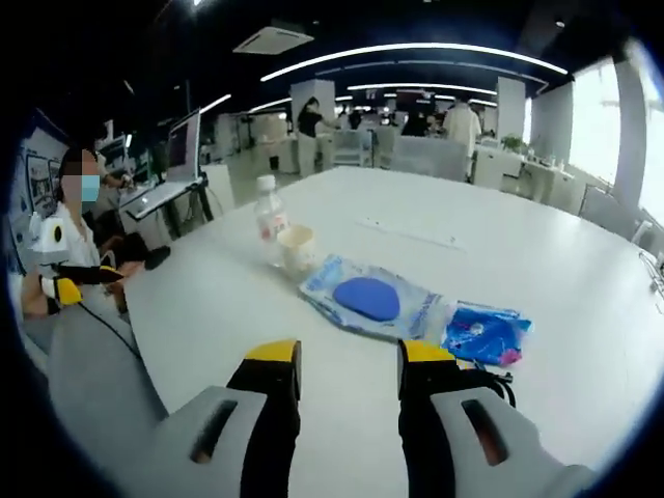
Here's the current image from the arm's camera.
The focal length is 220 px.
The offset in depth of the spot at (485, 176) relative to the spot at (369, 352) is 221.5 cm.
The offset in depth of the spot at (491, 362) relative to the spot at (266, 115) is -417.4 cm.
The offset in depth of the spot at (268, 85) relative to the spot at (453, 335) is 379.6 cm.
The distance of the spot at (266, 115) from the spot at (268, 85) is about 80.7 cm.
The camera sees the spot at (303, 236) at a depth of 38.1 cm.
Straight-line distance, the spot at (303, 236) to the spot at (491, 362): 36.1 cm.
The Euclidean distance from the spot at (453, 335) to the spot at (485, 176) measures 302.4 cm.
